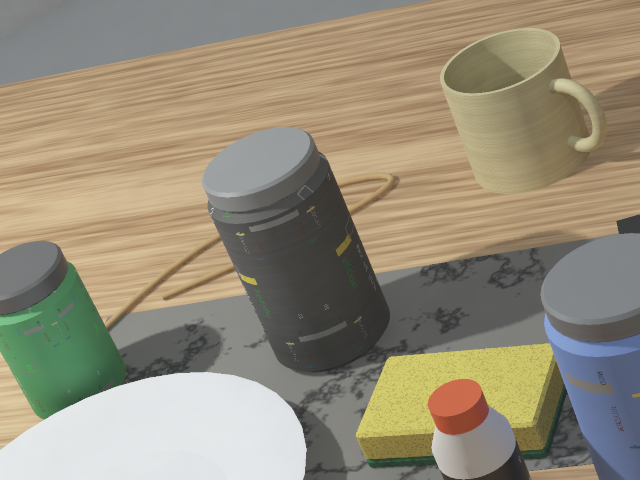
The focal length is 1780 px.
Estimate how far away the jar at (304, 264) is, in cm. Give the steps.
True size ≈ 16.1 cm
Opposite edges: (245, 137), (349, 362)
Apparent size = √((349 - 245)² + (362 - 137)²) = 248 px
Depth = focal length · true size / apparent size = 1780 · 16.1 / 248 = 115.6 cm
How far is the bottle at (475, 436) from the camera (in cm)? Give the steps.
True size ≈ 4.3 cm
Opposite edges: (433, 453), (509, 423)
Apparent size = √((509 - 433)² + (453 - 423)²) = 82 px
Depth = focal length · true size / apparent size = 1780 · 4.3 / 82 = 93.3 cm
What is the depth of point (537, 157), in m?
1.250
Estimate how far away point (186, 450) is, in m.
1.146
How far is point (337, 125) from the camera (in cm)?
145.0
